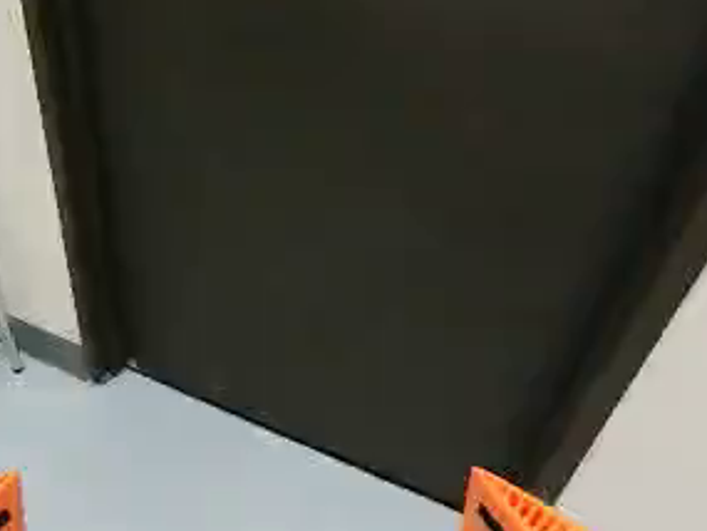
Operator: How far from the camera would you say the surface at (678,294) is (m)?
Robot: 0.731 meters.
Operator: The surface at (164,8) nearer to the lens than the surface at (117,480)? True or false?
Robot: True.
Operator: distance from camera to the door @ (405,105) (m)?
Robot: 0.814 meters.
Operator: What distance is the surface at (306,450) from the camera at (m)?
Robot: 1.142 meters.
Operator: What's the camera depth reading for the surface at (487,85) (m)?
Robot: 0.778 meters.
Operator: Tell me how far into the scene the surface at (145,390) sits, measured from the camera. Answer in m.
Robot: 1.207 meters.
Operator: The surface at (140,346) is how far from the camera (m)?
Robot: 1.220 meters.
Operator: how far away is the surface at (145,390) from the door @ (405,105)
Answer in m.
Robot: 0.791 meters.
